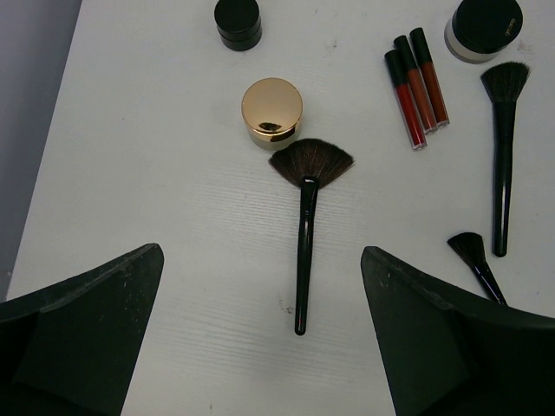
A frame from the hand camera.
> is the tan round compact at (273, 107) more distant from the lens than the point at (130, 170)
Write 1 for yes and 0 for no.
0
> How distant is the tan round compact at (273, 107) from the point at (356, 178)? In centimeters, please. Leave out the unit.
11
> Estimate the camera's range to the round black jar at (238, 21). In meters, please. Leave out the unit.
0.33
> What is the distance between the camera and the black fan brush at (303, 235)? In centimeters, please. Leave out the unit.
32
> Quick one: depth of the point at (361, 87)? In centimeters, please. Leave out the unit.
34
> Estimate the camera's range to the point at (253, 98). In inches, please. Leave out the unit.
12
